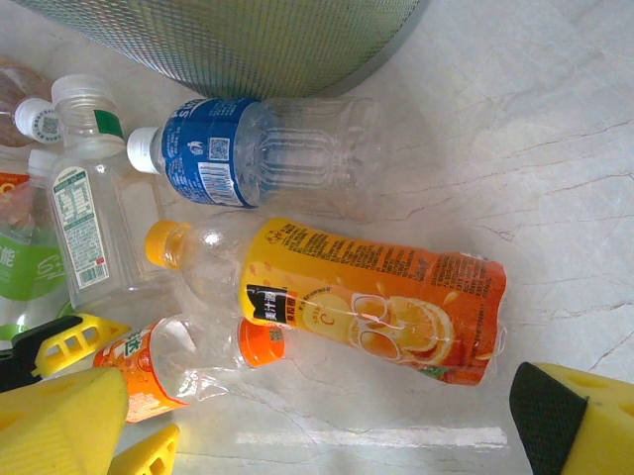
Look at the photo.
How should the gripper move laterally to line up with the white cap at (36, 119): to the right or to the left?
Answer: left
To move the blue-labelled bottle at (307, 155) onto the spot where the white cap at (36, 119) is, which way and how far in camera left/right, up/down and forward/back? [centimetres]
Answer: left by 19.8 / up by 4.4 / forward by 7.7
